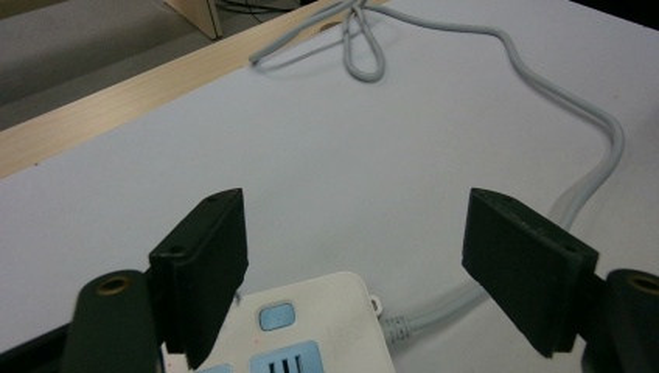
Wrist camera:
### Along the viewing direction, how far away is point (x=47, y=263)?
About 22.3 centimetres

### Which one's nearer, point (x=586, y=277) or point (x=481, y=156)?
Point (x=586, y=277)

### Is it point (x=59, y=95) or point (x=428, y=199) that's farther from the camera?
Point (x=59, y=95)

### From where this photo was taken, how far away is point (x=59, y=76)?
About 142.8 centimetres

